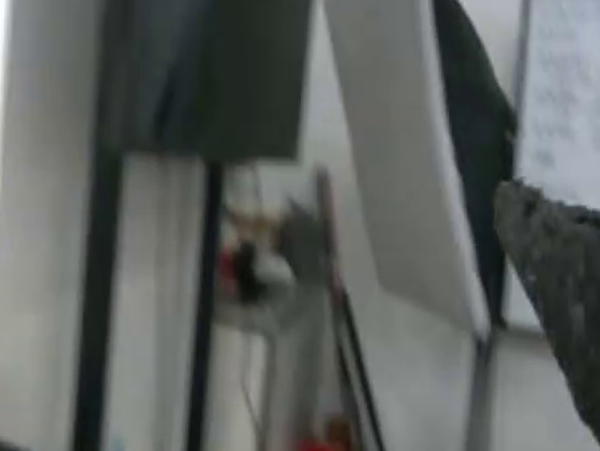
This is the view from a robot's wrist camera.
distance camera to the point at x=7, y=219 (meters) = 0.83
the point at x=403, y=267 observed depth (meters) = 1.89
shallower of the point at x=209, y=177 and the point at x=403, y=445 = point at x=209, y=177
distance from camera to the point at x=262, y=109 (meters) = 1.27
